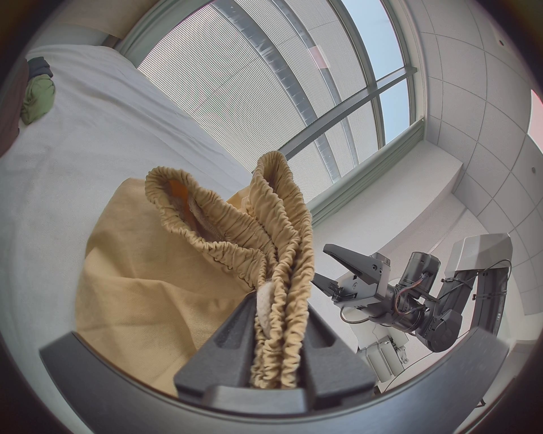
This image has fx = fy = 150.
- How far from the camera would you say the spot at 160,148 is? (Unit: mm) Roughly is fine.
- 322 millimetres
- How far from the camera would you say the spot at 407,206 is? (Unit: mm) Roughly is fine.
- 1476 millimetres
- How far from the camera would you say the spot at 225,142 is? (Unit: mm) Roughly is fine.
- 1144 millimetres
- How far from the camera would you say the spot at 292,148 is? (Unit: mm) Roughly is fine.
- 1287 millimetres
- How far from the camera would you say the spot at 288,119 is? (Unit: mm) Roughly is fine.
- 1184 millimetres
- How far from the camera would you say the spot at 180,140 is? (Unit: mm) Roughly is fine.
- 452 millimetres
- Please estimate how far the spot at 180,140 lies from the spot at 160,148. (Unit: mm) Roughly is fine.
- 164 millimetres
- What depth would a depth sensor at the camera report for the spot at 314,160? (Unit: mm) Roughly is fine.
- 1462 millimetres
